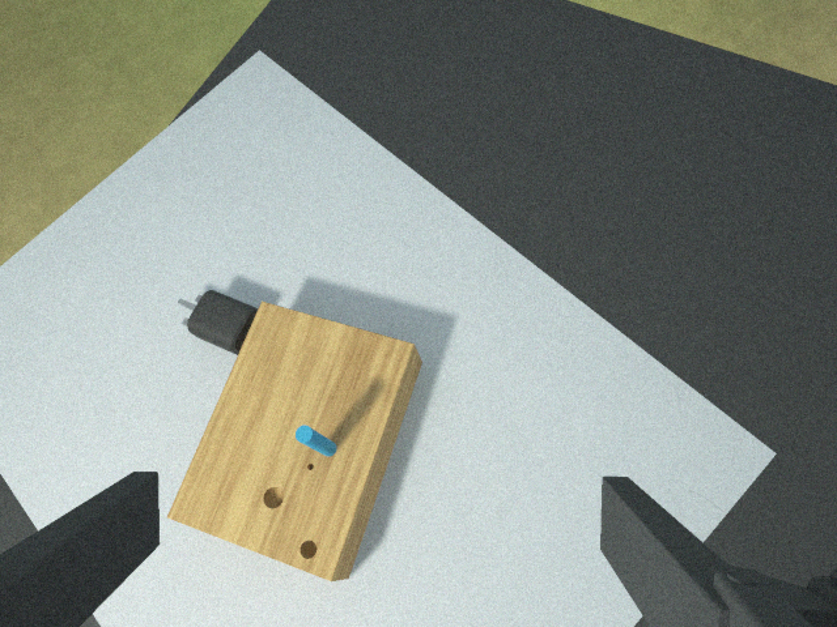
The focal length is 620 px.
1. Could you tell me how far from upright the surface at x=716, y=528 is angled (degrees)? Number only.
88
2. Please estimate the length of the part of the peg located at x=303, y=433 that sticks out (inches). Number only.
2.2
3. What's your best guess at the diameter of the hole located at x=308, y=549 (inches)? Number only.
0.4
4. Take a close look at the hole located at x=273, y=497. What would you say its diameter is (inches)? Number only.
0.6
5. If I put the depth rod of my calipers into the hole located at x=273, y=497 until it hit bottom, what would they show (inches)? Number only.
0.4
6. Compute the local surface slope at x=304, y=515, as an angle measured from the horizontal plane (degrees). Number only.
0
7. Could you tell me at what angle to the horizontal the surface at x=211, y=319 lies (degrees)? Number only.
1
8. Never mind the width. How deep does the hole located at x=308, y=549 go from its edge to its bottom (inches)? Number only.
0.5
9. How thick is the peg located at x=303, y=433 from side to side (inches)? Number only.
0.4
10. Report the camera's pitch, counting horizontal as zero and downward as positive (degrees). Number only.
68
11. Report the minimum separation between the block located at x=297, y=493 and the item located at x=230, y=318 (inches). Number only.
0.5
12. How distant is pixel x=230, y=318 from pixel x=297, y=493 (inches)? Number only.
5.9
